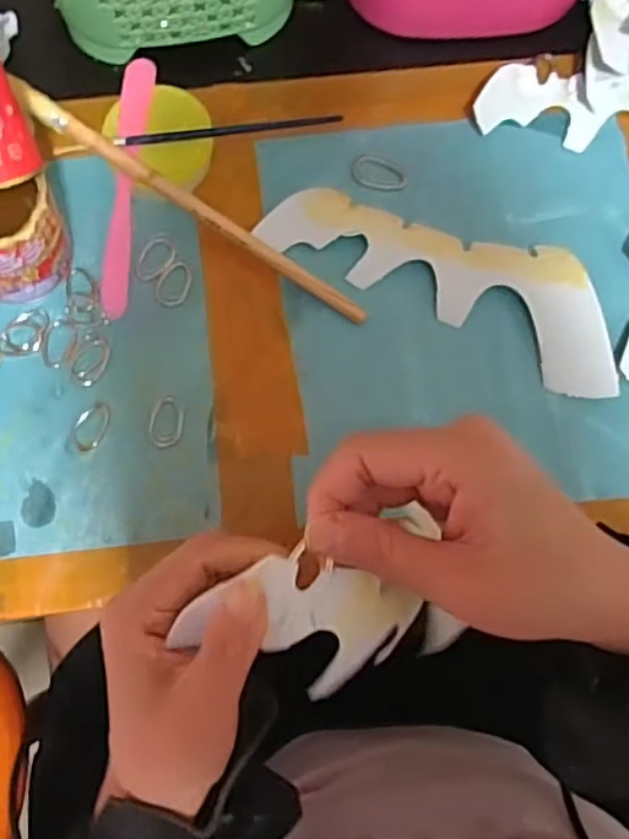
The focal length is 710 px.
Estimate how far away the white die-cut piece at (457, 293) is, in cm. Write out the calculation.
Endpoints: (267, 212), (619, 394)
Actual span ≈ 24.0 cm
Span in the image = sqrt((619 - 267)^2 + (394 - 212)^2) = 396 px
Distance = focal length * actual span / span in the image = 710 * 24.0 / 396 = 43.0 cm
